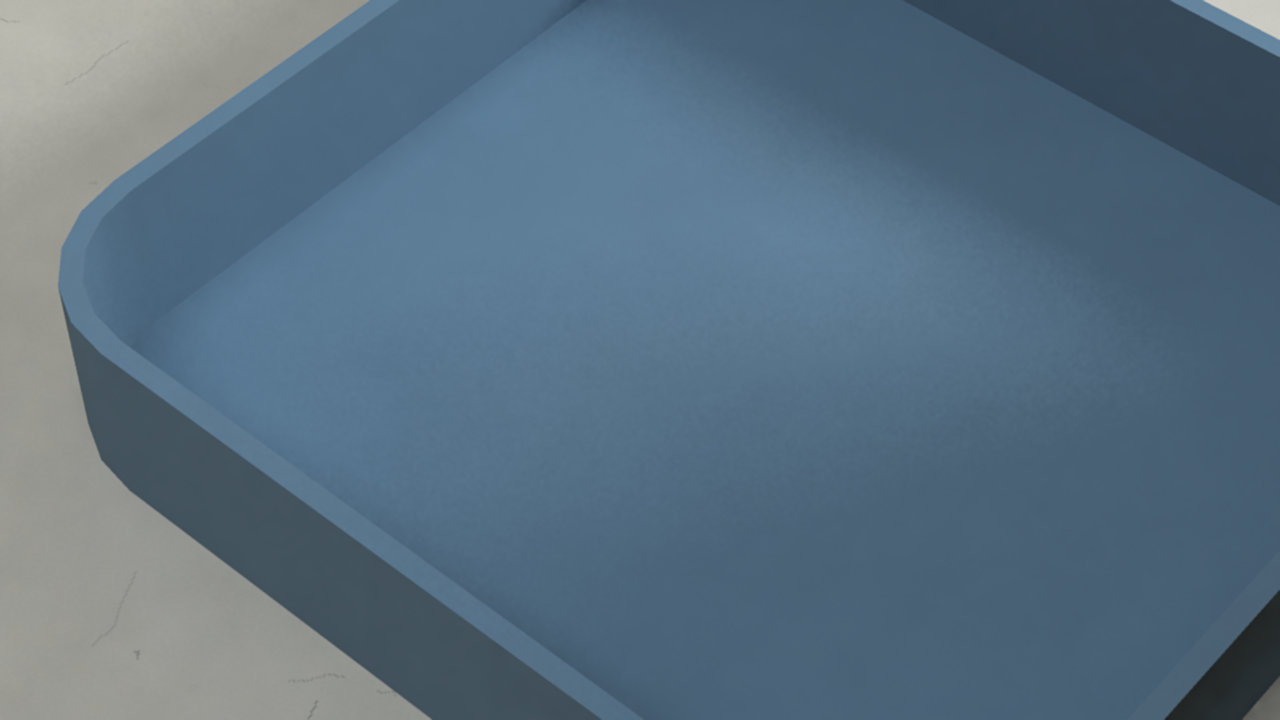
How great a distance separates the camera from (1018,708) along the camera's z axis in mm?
686

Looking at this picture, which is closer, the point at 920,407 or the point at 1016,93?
the point at 920,407

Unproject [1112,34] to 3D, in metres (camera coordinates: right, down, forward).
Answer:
(0.139, -0.096, 0.809)

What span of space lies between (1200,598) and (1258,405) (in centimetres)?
7.0

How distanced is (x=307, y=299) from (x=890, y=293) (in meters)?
0.165

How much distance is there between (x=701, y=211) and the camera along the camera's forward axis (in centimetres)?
80.1

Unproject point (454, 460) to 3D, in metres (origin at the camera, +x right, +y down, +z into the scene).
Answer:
(-0.050, 0.027, 0.738)

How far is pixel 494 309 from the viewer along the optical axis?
2.541ft

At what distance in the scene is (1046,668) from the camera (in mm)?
694

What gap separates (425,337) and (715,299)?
0.270ft

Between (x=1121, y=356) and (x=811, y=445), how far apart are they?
9.3cm

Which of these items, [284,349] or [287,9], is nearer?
[284,349]

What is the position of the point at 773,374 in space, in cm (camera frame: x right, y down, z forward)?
(3.7, 0.4, 75.9)

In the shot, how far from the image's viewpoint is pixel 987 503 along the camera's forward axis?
729mm

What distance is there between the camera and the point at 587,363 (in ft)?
2.497

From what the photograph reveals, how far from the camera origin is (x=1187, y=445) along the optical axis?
0.743 metres

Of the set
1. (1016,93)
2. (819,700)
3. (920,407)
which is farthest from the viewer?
(1016,93)

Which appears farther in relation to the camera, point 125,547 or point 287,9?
point 287,9

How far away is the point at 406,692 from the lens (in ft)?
2.253

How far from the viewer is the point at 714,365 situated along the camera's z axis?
2.496 feet

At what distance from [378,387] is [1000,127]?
0.208 meters

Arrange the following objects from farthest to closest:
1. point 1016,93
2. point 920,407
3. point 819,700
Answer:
point 1016,93, point 920,407, point 819,700

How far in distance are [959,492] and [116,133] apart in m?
0.279
